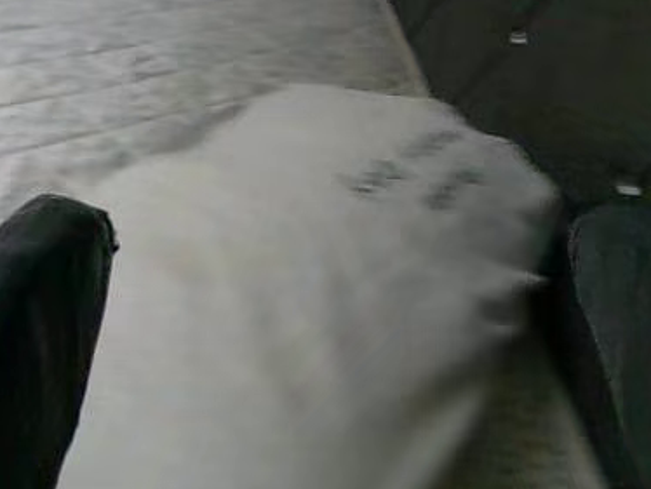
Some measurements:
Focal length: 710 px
Measured from the camera, point (107, 108) is 807 millimetres away.
Point (258, 173) appears at a camera distance of 474 millimetres.
Point (425, 354) has a depth from the camera of 415 millimetres.
From the look of it, point (6, 159) is 690 millimetres from the camera.
